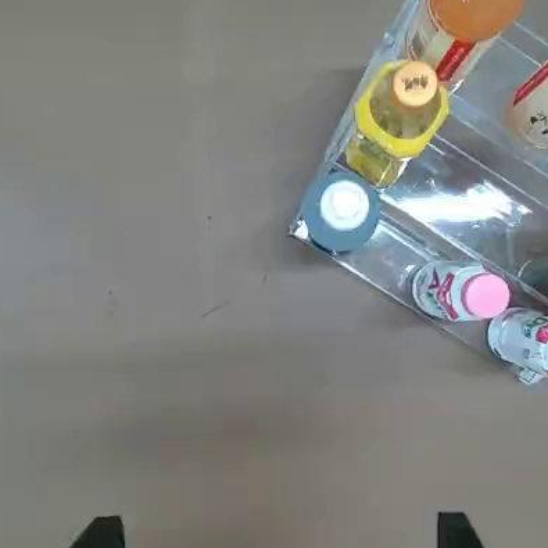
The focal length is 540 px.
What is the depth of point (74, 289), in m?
0.662
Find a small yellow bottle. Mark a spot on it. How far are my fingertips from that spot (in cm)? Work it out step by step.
Where the fingertips would meet: at (285, 517), depth ≈ 15.6 cm
Small yellow bottle: at (401, 108), depth ≈ 35.0 cm
Ahead = object depth - fingertip depth = 35.0 - 15.6 = 19.4 cm
Right of the fingertips ≈ 6.5 cm
Down from the fingertips ≈ -19.9 cm
Straight-line distance = sqrt(ahead^2 + right^2 + down^2) = sqrt(19.4^2 + 6.5^2 + (-19.9)^2) = 28.5 cm
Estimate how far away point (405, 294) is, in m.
0.658
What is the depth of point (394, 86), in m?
0.340
